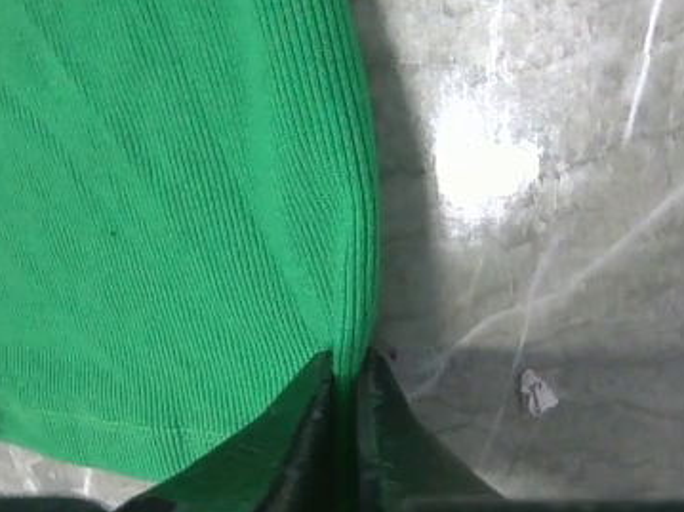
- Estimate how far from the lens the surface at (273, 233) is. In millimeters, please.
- 142 mm
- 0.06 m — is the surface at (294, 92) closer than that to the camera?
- no
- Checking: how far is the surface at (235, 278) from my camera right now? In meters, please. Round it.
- 0.15 m
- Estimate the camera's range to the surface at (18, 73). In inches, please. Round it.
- 6 in
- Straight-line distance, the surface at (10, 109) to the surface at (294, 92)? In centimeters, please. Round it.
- 8 cm
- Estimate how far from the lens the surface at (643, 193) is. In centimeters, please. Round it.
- 11 cm
